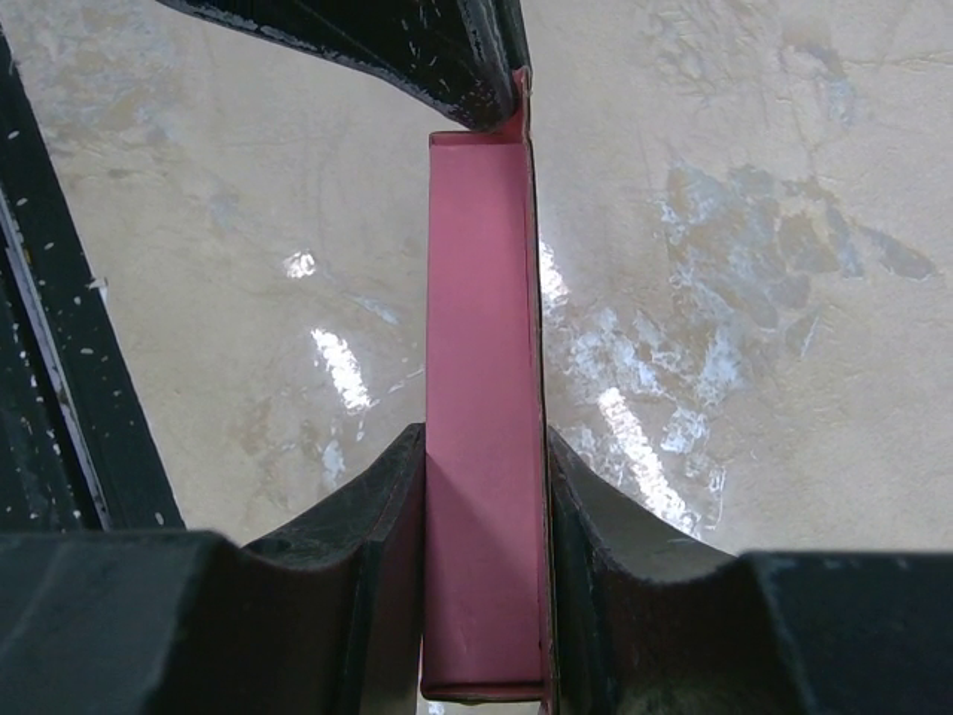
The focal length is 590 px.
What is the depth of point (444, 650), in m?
0.111
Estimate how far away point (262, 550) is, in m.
0.071
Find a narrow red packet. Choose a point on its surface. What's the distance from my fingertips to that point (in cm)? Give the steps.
Where the fingertips would meet: pixel (482, 437), depth ≈ 14.9 cm
Narrow red packet: pixel (484, 565), depth ≈ 11.5 cm
Ahead = object depth - fingertip depth = 11.5 - 14.9 = -3.4 cm
Right of the fingertips ≈ 0.1 cm
Down from the fingertips ≈ 2.1 cm
Total distance = √(ahead² + right² + down²) = √((-3.4)² + 0.1² + 2.1²) = 4.0 cm
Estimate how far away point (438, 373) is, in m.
0.129
